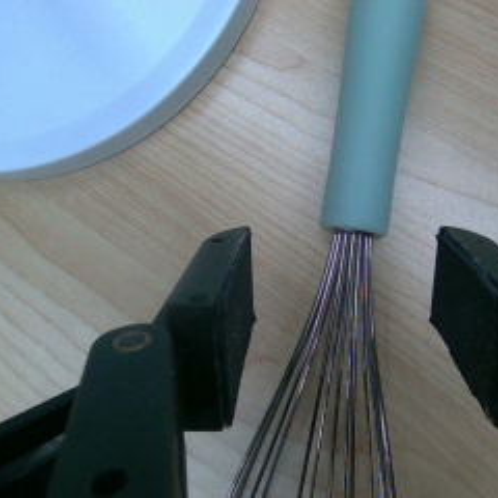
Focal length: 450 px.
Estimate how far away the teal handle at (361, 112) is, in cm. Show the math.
True size ≈ 2.1 cm
Endpoints: (338, 109), (404, 118)
Apparent size = sqrt((404 - 338)^2 + (118 - 109)^2) = 67 px
Depth = focal length * true size / apparent size = 450 * 2.1 / 67 = 14.1 cm
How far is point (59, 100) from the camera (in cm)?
16.2
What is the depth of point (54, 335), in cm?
17.1
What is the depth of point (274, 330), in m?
0.16
